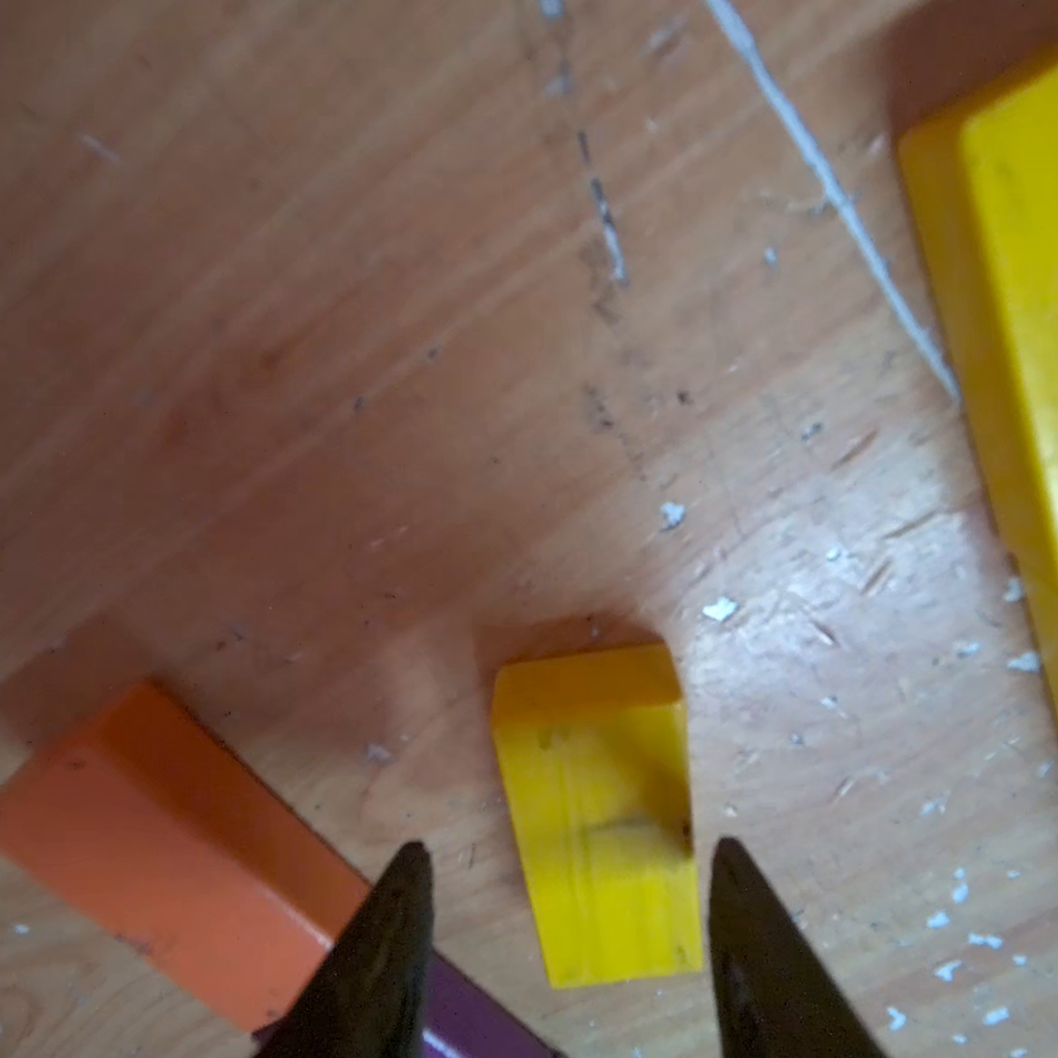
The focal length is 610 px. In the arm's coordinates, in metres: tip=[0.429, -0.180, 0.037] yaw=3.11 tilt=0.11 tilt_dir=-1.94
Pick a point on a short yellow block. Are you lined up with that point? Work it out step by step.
Short yellow block: pixel (597, 819)
Where the gripper would land: (569, 855)
Error right in the image ≈ 0.005 m
Error up in the image ≈ 0.007 m
Image right, in the arm's axes = (cos(yaw), sin(yaw)) = (cos(3.11), sin(3.11)) = (-1.000, 0.032)
Image up, in the arm's axes = (-sin(yaw), cos(yaw)) = (-0.032, -1.000)
Move = error right × image right + error up × image up = 0.005 × (-1.000, 0.032) + 0.007 × (-0.032, -1.000) = (-0.005, -0.007) m
New position = tip + move = (0.429, -0.180) + (-0.005, -0.007) = (0.424, -0.187) m
Length of the move = √((-0.005)² + (-0.007)²) = 0.009 m
Lined up (within 0.02 m)? 0.009 < 0.02, so yes
